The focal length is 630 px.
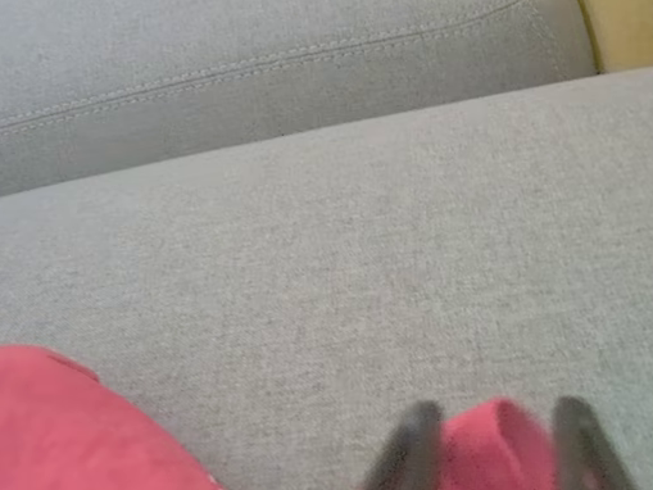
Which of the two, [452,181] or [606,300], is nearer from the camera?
[606,300]

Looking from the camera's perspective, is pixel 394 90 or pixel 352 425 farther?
pixel 394 90

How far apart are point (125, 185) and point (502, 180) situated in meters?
0.170

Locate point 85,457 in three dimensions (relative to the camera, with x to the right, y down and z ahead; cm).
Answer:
(-5.1, 4.6, 14.5)

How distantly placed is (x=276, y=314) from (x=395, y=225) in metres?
0.053

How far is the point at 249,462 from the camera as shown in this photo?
0.172 m

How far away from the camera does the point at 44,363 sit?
0.603ft

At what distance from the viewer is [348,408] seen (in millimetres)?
174

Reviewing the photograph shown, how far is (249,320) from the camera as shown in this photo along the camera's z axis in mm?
214

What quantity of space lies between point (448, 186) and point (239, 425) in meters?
0.116

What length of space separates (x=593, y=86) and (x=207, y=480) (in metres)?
0.229

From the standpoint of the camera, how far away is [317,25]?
0.463 metres

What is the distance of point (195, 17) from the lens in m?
0.493

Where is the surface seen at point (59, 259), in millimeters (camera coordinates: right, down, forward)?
(-100, 8, 278)

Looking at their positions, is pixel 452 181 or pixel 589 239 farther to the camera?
pixel 452 181

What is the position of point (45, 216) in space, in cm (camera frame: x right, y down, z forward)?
(-11.7, -1.0, 31.3)

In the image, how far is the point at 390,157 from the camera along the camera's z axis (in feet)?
0.887

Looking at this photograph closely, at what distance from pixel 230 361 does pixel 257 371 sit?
0.44 inches

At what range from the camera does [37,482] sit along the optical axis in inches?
5.50

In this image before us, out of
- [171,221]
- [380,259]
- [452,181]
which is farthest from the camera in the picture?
[171,221]

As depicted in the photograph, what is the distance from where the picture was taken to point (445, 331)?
18.4cm

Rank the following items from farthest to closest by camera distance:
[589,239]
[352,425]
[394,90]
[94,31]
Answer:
[94,31] → [394,90] → [589,239] → [352,425]

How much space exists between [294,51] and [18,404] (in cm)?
34.1
